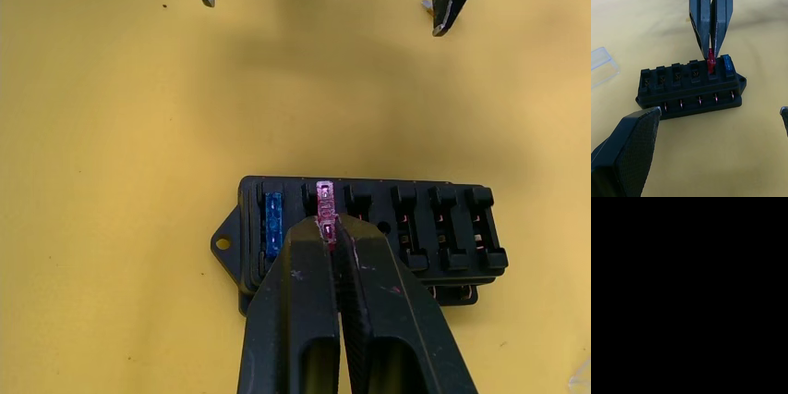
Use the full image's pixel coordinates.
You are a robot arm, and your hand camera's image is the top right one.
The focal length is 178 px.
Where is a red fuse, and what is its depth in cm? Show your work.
Location: (711, 65)
Edges: (711, 48), (711, 73)
Apparent span = 73 - 48 = 25 px
Real span ≈ 2.1 cm
Distance from the camera = focal length × real span / apparent span = 178 × 2.1 / 25 = 15.0 cm
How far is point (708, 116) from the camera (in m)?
0.165
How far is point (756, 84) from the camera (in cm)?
17.6
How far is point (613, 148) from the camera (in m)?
0.061
